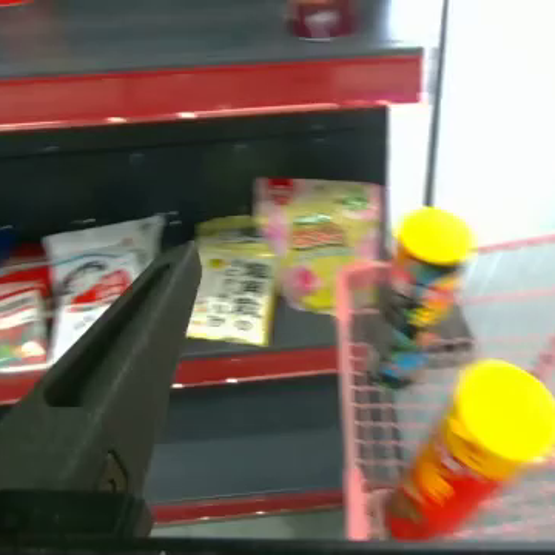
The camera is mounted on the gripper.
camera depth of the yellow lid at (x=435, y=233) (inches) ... 17.3
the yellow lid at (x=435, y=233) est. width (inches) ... 2.5
